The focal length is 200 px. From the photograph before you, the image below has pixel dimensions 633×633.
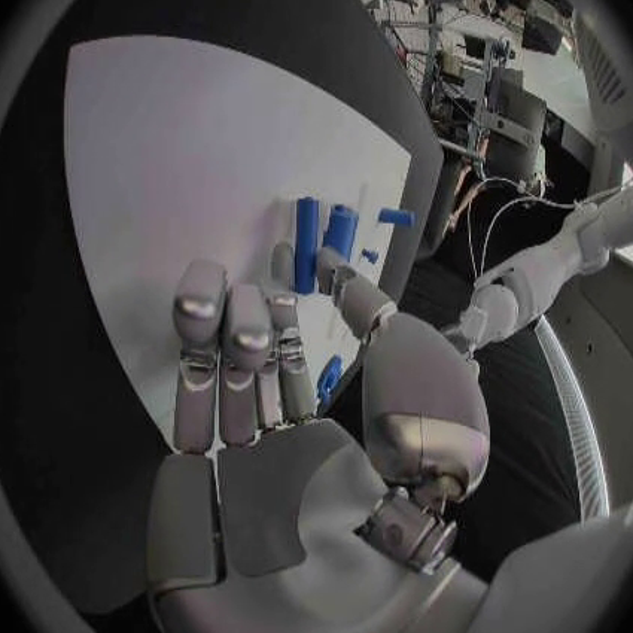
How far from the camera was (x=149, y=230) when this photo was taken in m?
0.070

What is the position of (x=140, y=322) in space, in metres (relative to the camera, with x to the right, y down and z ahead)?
(-0.093, 0.004, 0.082)

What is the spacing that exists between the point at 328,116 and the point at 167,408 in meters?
0.207

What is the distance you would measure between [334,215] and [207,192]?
3.52 inches

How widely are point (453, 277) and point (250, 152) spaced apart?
10.837ft

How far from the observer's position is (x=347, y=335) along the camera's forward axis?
1.180ft

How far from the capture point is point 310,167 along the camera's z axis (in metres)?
0.130

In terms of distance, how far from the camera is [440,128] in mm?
906

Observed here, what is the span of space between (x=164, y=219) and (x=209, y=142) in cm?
3.7

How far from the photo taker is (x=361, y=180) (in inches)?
7.29

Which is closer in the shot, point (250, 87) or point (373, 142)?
point (250, 87)

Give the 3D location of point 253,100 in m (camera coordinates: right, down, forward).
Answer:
(-0.034, -0.091, 0.079)

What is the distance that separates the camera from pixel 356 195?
0.620 feet

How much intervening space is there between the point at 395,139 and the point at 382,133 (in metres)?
0.050

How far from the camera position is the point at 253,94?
7.7 centimetres

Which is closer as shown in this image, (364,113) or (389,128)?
(364,113)

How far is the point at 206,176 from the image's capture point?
0.266 ft

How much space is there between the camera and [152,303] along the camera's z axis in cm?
8.4

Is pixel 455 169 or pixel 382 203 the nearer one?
pixel 382 203

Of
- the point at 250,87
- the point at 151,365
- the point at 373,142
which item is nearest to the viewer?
the point at 250,87

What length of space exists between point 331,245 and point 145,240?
0.407ft

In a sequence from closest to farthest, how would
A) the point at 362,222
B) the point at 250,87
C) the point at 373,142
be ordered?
the point at 250,87 → the point at 373,142 → the point at 362,222

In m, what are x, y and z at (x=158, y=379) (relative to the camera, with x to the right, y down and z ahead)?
(-0.100, 0.033, 0.102)
